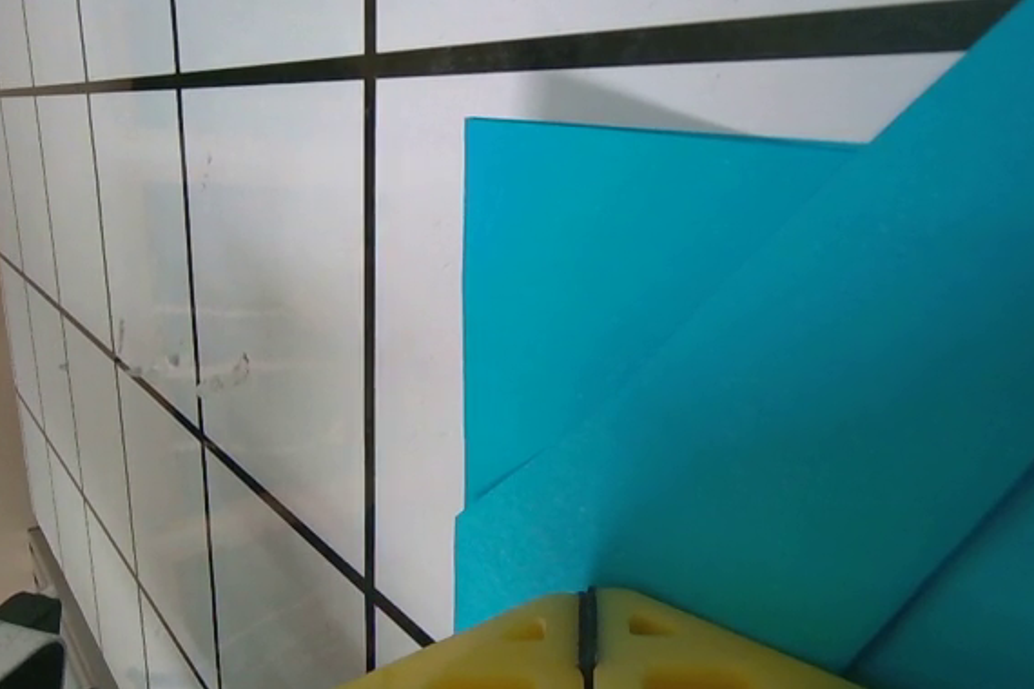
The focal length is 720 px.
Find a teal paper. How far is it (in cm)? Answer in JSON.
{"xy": [601, 231], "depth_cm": 8.5}
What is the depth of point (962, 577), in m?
0.061
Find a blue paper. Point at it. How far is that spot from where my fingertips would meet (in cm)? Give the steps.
Where the fingertips would meet: pixel (590, 631), depth ≈ 9.3 cm
Blue paper: pixel (848, 405), depth ≈ 6.4 cm
Forward = object depth − fingertip depth = 6.4 − 9.3 = -2.9 cm
Right of the fingertips ≈ 2.3 cm
Down from the fingertips ≈ -3.1 cm
Straight-line distance = √(forward² + right² + down²) = √((-2.9)² + 2.3² + (-3.1)²) = 4.8 cm
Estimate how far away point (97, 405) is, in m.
0.320
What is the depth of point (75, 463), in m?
0.380
